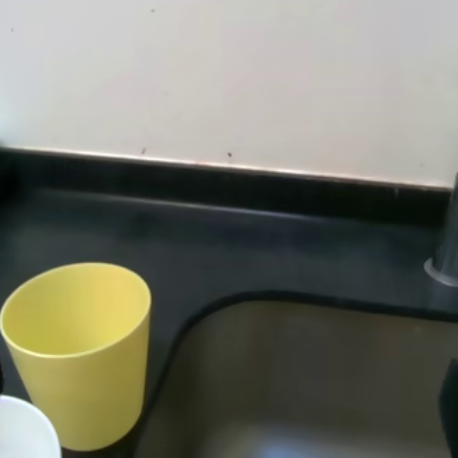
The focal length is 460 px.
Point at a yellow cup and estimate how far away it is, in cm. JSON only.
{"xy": [75, 312], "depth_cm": 27.8}
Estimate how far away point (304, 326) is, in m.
0.37
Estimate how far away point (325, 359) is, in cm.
34.3
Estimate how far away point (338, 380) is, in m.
0.33
